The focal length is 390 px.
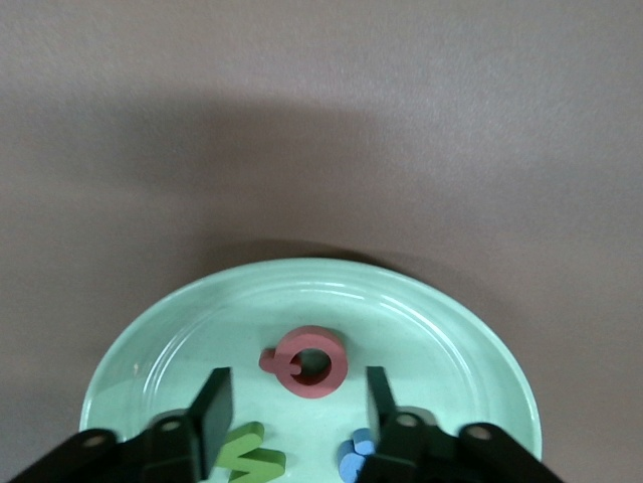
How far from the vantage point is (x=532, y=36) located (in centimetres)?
14.2

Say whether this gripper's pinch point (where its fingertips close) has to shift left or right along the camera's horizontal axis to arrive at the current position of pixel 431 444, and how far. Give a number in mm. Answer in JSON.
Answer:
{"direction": "right", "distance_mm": 41}

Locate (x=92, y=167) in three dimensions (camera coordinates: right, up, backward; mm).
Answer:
(-94, 31, -158)

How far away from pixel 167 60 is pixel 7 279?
12.1 centimetres

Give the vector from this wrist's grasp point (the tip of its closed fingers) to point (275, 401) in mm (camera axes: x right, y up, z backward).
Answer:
(-12, -16, -22)

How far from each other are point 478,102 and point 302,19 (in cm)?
7.3

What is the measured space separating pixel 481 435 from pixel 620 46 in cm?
14.6

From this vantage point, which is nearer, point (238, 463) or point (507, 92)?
point (507, 92)

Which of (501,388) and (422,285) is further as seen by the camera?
(501,388)

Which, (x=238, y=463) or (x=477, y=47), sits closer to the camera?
(x=477, y=47)

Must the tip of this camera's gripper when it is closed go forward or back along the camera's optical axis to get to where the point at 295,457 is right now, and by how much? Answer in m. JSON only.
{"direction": "forward", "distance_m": 0.031}

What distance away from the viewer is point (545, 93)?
14.7cm

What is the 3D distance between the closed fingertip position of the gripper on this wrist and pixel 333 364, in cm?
1.7

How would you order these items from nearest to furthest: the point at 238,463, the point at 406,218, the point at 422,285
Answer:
the point at 422,285 → the point at 406,218 → the point at 238,463

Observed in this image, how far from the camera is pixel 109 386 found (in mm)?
161

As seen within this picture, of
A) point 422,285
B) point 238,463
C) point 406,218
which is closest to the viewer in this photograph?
point 422,285

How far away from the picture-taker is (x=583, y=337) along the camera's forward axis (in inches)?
6.92

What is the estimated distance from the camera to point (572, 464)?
0.643 feet

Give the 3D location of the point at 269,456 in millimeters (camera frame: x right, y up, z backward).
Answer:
(-27, -105, -190)

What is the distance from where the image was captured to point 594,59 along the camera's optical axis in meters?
0.144

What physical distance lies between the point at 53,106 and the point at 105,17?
40 millimetres

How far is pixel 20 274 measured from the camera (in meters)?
0.171

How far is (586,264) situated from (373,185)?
0.324 feet

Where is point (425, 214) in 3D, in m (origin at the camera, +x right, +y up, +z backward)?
(0.042, 0.012, -0.161)

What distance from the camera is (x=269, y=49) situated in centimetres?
14.4

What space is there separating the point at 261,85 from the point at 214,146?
0.099ft

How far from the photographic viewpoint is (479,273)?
6.61 inches
